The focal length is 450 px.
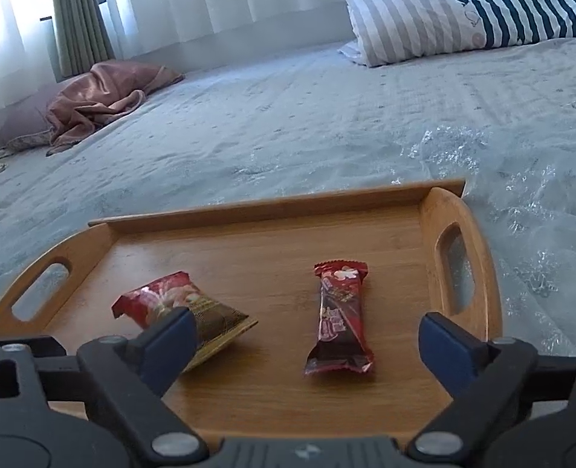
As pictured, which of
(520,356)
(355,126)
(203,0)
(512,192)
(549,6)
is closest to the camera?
(520,356)

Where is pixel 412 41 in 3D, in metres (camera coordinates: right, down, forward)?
(0.303, -0.472, 1.007)

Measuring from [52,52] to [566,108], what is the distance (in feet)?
5.569

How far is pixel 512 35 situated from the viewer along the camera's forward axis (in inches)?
38.12

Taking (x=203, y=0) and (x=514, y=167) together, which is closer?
(x=514, y=167)

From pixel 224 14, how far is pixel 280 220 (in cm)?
142.0

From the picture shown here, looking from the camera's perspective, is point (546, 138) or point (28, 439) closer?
point (28, 439)

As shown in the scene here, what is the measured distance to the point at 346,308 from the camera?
0.861 ft

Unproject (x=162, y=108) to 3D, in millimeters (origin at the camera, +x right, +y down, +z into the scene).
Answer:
(-341, -333, 1151)

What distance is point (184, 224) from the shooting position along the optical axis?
432 mm

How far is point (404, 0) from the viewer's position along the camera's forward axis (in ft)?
3.445

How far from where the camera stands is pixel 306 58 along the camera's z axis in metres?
1.376

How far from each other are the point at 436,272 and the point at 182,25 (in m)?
1.646

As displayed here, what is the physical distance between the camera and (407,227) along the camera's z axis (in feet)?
1.144

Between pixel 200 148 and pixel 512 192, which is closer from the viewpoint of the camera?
pixel 512 192

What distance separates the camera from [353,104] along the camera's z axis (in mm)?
761

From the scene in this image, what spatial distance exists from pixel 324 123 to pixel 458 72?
0.354 meters

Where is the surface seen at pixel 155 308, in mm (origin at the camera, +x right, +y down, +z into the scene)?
(-82, 46, 266)

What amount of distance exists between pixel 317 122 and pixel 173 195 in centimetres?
27.7

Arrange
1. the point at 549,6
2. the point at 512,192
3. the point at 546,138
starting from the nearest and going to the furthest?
the point at 512,192 → the point at 546,138 → the point at 549,6

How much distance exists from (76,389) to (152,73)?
1.619 meters

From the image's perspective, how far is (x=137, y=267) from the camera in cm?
39.0

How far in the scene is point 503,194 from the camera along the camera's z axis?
34.2cm
